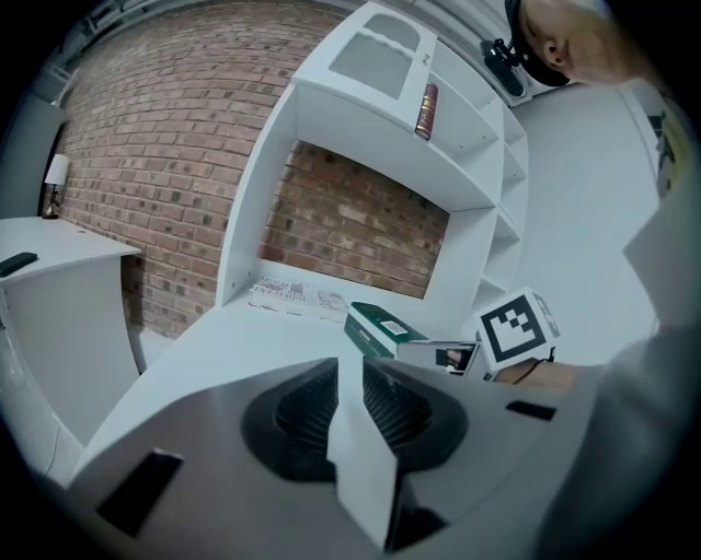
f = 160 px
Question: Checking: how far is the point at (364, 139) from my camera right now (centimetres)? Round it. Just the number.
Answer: 39

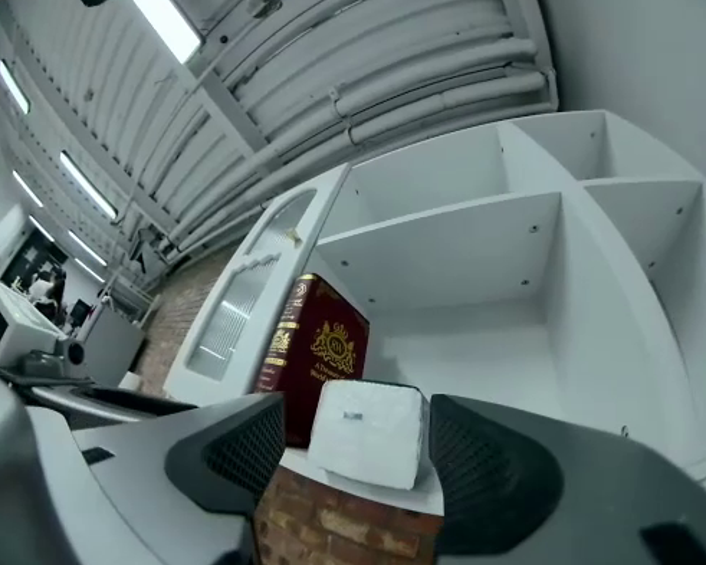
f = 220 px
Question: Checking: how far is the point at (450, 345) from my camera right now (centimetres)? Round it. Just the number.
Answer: 40

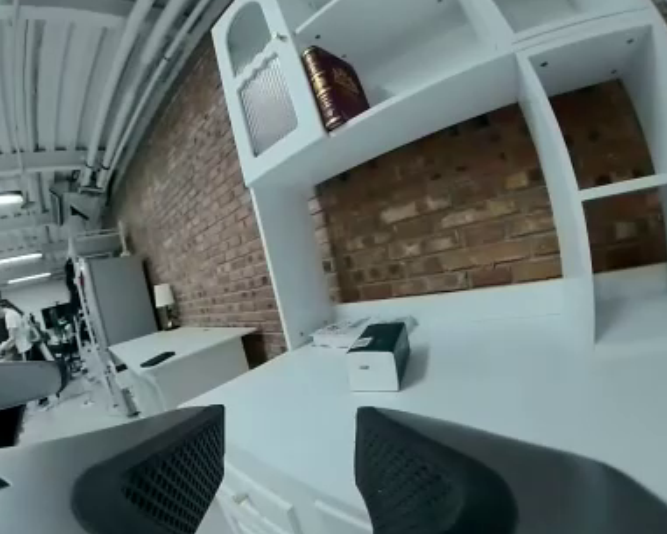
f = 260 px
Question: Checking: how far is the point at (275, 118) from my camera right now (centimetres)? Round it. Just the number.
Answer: 64

